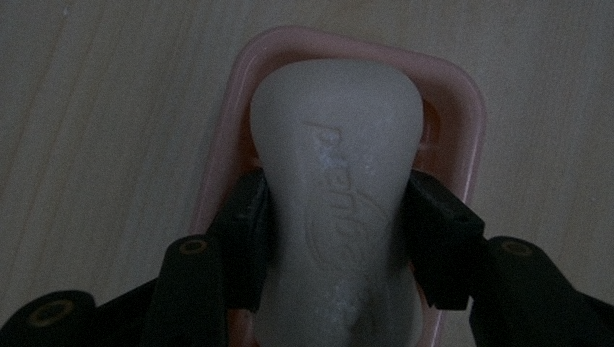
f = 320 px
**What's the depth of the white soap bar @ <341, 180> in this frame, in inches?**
2.8 in

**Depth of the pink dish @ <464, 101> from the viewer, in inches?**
3.9 in

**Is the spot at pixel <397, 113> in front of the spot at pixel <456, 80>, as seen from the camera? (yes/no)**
Yes

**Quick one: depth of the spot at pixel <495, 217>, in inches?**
5.2 in

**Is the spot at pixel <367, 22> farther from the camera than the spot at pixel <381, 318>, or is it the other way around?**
The spot at pixel <367, 22>

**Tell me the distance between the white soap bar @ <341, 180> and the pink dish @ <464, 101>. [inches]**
2.2 in

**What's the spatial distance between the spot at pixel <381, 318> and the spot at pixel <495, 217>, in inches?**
3.5 in

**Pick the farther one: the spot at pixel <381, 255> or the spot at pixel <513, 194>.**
The spot at pixel <513, 194>

